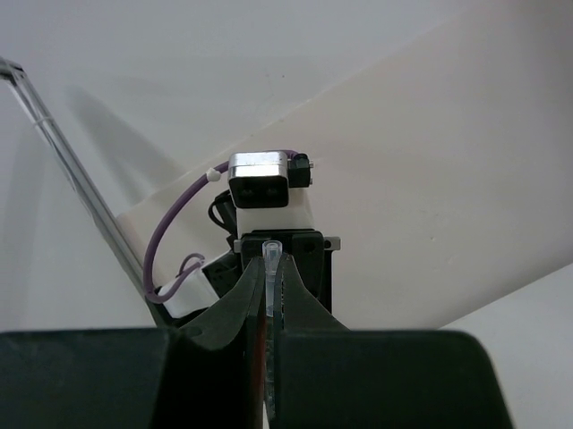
[INFO] depth reading for the spot at <451, 280>: 759 mm
[INFO] measured depth of the spot at <394, 80>: 721 mm
[INFO] direct distance the spot at <100, 188>–the spot at <394, 80>: 694 mm
